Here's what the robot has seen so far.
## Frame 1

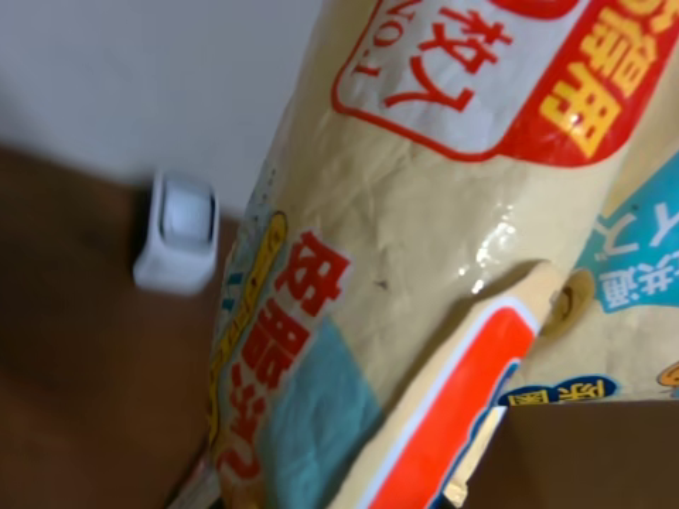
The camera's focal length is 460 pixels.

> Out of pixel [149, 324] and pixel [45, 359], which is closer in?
pixel [45, 359]
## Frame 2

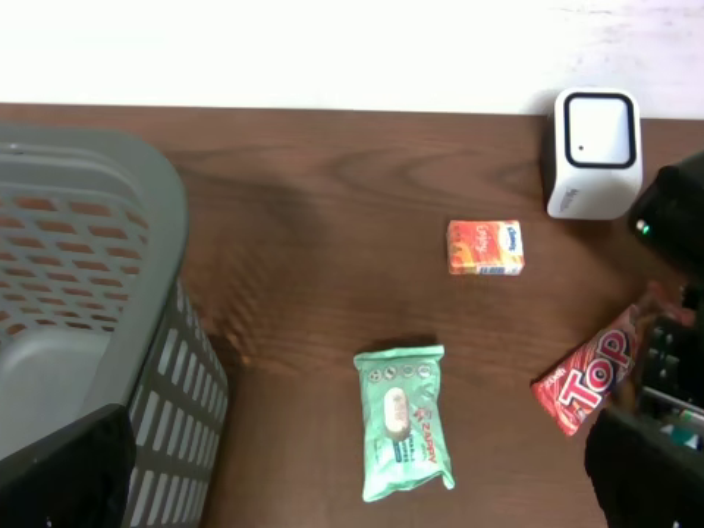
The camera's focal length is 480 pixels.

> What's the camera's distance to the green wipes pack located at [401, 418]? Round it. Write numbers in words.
sixteen inches
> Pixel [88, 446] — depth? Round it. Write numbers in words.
three inches
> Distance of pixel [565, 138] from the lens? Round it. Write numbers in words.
twenty inches
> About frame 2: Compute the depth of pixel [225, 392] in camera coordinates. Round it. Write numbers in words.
seventeen inches
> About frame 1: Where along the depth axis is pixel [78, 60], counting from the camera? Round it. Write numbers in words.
eighteen inches
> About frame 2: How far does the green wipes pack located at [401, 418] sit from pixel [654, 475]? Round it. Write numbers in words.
fourteen inches
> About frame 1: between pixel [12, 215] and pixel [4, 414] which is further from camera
pixel [12, 215]
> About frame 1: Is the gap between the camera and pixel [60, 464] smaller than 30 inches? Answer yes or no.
yes
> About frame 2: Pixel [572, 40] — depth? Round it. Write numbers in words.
twenty inches
